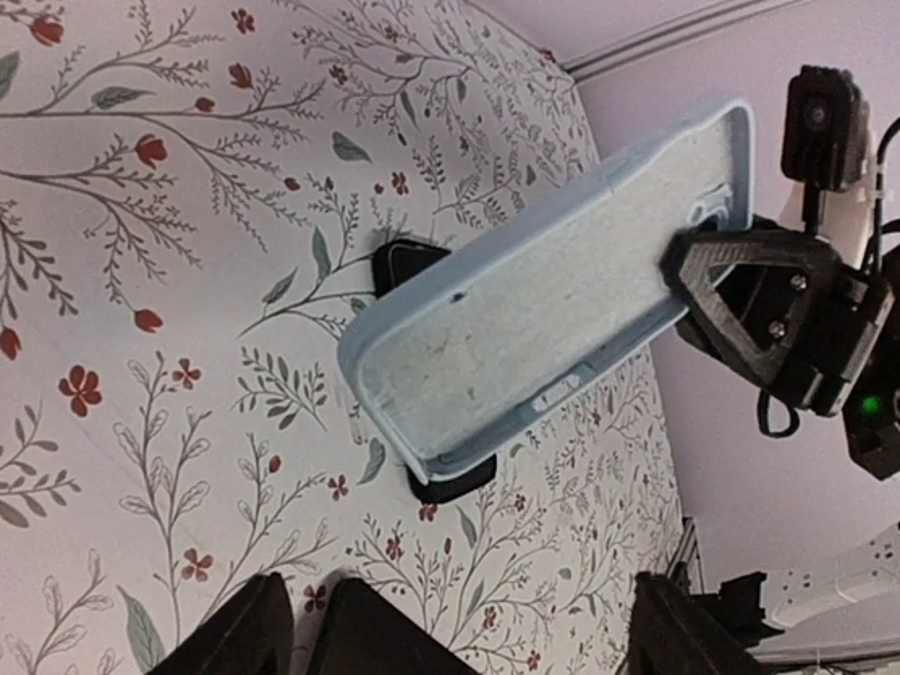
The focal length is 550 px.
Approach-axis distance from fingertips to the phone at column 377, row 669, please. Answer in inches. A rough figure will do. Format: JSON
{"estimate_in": 3}
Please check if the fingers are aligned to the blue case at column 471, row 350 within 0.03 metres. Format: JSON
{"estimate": true}
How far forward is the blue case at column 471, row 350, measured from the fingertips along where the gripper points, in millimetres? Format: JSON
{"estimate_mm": 77}
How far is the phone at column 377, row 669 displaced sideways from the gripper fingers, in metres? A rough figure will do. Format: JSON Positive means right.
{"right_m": -0.04}
